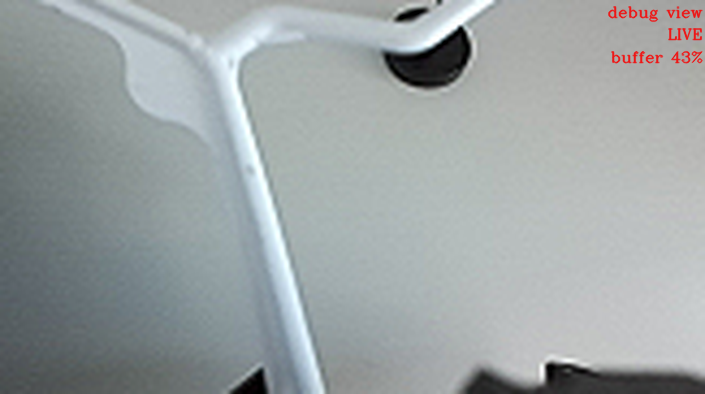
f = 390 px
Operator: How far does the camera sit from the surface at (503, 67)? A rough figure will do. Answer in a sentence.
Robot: The camera depth at the surface at (503, 67) is 0.19 metres.
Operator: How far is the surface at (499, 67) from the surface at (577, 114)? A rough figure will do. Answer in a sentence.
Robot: The vector from the surface at (499, 67) to the surface at (577, 114) has a length of 0.04 metres.
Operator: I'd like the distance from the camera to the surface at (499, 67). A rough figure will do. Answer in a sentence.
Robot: In this image, the depth of the surface at (499, 67) is roughly 0.19 metres.
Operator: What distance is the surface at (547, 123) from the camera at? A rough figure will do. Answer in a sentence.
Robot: Seen from the camera, the surface at (547, 123) lies at a depth of 0.18 metres.
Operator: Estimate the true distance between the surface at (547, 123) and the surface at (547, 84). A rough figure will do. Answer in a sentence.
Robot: The real-world distance between the surface at (547, 123) and the surface at (547, 84) is approximately 0.02 metres.
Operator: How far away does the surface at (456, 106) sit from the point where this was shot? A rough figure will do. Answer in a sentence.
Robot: Along the camera's viewing axis, the surface at (456, 106) is 0.19 metres out.
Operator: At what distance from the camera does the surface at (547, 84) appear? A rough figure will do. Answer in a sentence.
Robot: The range from the camera to the surface at (547, 84) is 0.19 metres.
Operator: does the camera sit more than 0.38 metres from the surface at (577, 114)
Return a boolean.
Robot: false
